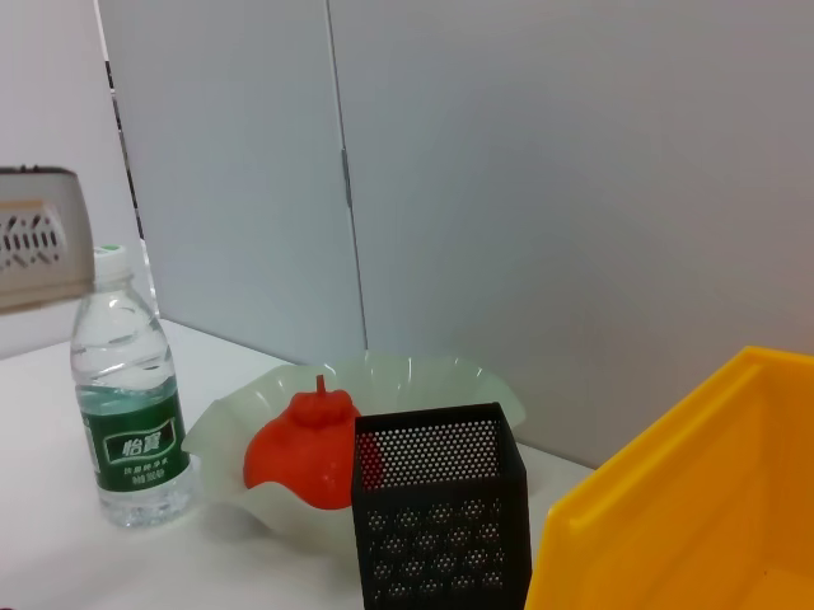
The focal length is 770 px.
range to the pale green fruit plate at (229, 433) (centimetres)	51.6
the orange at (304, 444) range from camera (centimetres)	47.3
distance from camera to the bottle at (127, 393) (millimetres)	469
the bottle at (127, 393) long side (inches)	7.0
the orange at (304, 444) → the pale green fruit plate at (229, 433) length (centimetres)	7.1
